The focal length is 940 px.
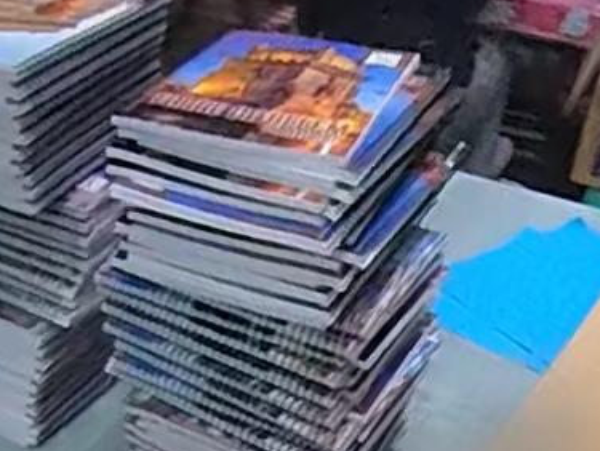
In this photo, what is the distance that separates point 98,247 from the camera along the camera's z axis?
712mm

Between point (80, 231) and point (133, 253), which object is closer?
point (133, 253)

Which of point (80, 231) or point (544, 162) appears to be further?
point (544, 162)

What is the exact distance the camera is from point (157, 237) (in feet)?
2.06

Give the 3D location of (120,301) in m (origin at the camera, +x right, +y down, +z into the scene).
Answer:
(-0.136, 0.057, 0.710)

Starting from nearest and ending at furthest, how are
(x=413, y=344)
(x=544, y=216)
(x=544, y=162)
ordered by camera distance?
(x=413, y=344), (x=544, y=216), (x=544, y=162)

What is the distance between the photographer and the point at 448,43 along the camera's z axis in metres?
2.24

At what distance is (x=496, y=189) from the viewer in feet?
3.92

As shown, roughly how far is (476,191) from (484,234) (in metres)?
0.06

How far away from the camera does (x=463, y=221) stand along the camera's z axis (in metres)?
1.17

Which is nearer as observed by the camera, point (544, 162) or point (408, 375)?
point (408, 375)

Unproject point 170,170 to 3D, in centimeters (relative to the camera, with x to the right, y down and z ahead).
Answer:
(-8.1, -3.4, 59.0)

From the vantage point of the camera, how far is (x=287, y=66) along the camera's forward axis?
2.183ft

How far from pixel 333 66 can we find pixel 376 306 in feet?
0.58

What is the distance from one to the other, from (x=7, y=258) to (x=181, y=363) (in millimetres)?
195

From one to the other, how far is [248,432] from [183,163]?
202 mm

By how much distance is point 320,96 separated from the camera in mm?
614

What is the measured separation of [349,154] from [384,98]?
8.7 cm

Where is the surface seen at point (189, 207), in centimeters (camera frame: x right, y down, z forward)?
(-7.0, -1.2, 60.0)

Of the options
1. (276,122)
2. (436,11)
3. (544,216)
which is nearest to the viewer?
(276,122)

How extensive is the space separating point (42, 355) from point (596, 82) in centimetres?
149.8

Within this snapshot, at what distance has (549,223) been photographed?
4.051 ft

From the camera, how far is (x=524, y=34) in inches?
91.07
